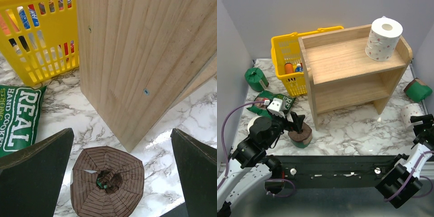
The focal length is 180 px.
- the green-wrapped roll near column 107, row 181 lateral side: left
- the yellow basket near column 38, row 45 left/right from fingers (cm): 16 left
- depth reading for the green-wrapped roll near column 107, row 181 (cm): 27
